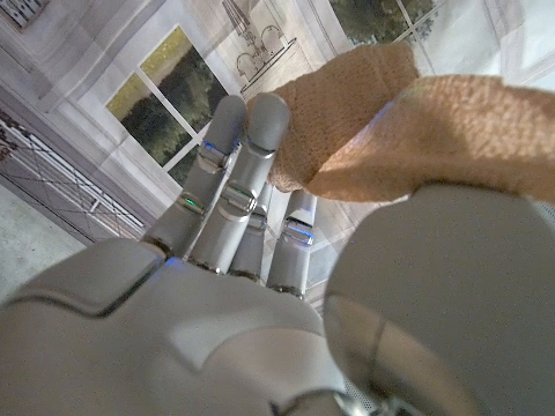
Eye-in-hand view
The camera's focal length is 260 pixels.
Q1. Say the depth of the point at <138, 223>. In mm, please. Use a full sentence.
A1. The scene depth at the point at <138, 223> is 470mm.

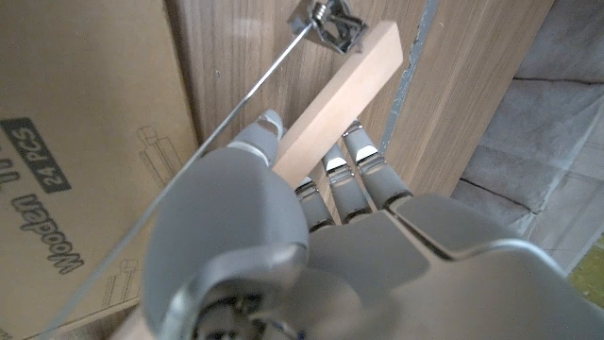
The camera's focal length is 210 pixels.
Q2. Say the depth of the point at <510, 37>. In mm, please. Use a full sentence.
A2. The scene depth at the point at <510, 37> is 312mm.

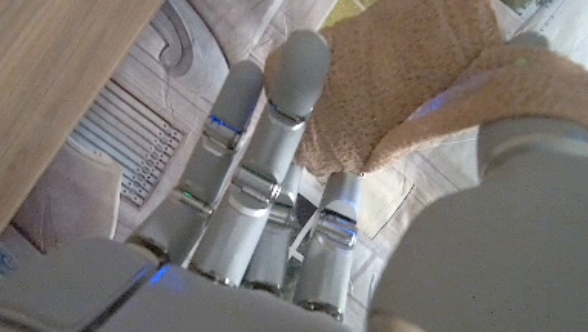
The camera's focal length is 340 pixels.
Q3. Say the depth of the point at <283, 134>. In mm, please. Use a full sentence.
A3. The scene depth at the point at <283, 134> is 110mm.

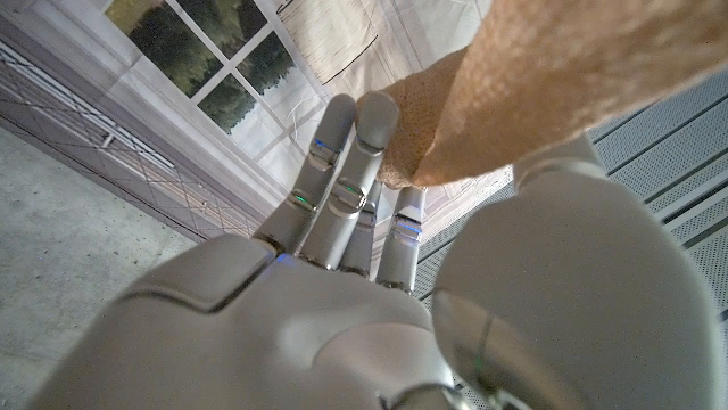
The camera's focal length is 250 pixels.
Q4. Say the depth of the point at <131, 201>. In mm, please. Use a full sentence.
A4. The scene depth at the point at <131, 201> is 442mm.

